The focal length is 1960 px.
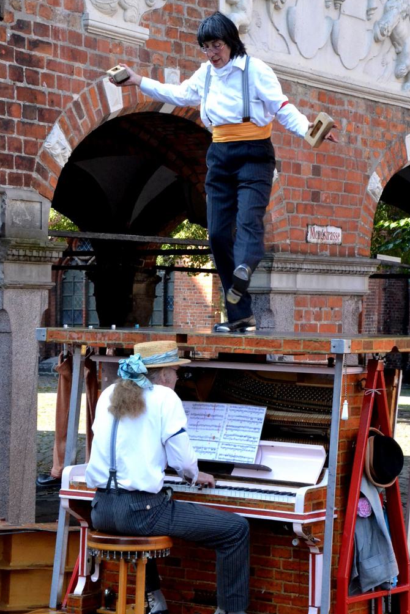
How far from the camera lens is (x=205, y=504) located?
31.0 feet

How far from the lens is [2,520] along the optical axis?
12.3 meters

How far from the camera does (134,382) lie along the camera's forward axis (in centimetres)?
892

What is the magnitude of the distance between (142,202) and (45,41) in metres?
11.8

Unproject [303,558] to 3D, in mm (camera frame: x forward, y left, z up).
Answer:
(9661, -487, -1239)

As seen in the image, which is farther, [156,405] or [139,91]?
[139,91]

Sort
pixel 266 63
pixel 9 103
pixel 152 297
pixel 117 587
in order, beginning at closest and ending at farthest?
pixel 117 587
pixel 9 103
pixel 266 63
pixel 152 297

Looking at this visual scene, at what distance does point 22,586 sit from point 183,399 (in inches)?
54.6

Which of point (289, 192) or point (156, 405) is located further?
point (289, 192)

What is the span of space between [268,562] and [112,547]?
158cm

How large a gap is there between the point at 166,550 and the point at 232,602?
53cm

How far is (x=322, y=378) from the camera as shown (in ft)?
34.8

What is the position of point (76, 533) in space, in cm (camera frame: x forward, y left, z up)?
(1105, 73, -128)

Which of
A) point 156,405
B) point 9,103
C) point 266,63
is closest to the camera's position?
point 156,405

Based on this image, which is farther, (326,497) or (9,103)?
(9,103)

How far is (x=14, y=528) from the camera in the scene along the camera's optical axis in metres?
11.1

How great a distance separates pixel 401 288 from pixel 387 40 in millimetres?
29341

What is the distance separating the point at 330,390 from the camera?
10477 mm

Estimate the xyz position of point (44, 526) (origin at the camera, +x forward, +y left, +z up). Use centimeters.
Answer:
(1134, 93, -127)

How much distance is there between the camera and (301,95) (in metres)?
18.0

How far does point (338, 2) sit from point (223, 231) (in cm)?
805

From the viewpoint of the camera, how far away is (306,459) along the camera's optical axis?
9823 millimetres

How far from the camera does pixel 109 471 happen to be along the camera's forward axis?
8.83 metres
